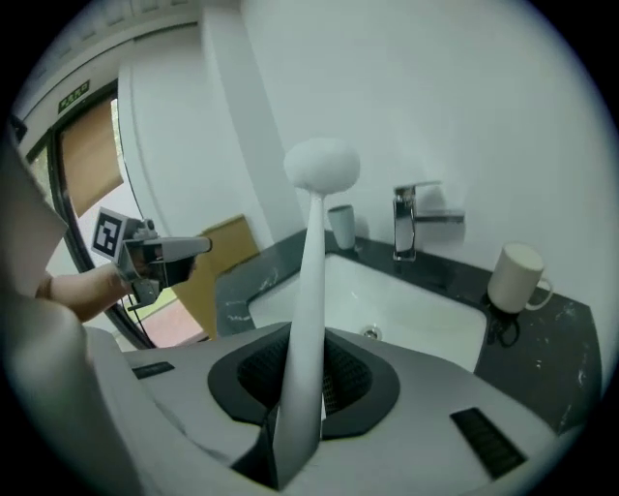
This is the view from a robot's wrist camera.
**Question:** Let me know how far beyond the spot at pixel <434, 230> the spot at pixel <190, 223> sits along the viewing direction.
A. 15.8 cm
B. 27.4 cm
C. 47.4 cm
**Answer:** C

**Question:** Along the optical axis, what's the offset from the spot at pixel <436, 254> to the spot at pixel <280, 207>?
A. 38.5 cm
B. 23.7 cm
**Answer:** A

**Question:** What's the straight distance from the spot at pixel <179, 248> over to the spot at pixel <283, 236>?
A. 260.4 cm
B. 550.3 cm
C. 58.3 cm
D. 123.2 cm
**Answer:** C

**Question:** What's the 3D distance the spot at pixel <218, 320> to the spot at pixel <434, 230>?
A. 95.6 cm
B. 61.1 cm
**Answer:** B

